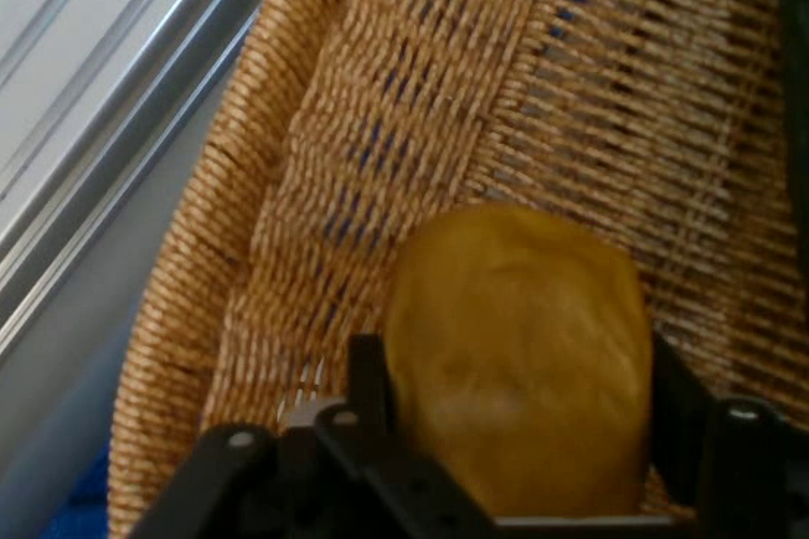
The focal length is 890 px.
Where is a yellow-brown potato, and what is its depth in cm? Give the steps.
Location: (516, 348)
Edges: (386, 359), (652, 359)
Size in the image = 652 - 386 = 266 px
Real size ~ 4.7 cm
Depth = focal length * real size / size in the image = 890 * 4.7 / 266 = 15.7 cm
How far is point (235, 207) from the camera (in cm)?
21.0
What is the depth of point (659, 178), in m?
0.235
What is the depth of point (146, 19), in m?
0.328
